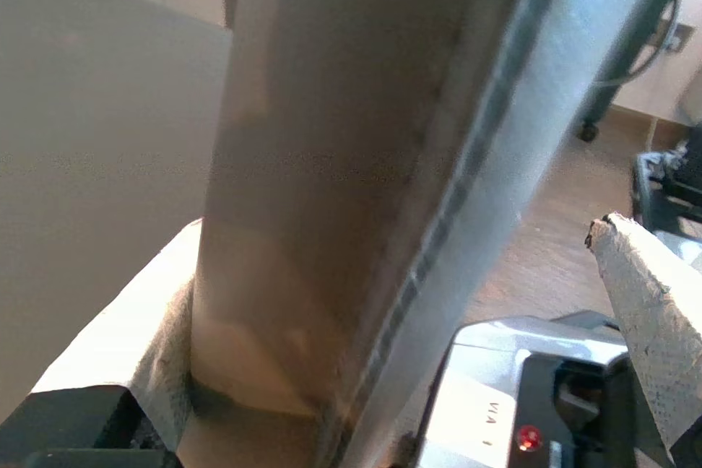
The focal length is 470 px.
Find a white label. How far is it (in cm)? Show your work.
Position in the image: (472, 417)
Edges: (461, 454), (490, 387)
Span in the image = sqrt((490 - 461)^2 + (454 - 387)^2) = 73 px
Physical span ≈ 8.8 cm
Depth = focal length * physical span / span in the image = 470 * 8.8 / 73 = 56.7 cm
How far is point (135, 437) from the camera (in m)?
0.08
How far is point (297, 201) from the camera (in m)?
0.07
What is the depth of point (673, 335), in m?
0.10
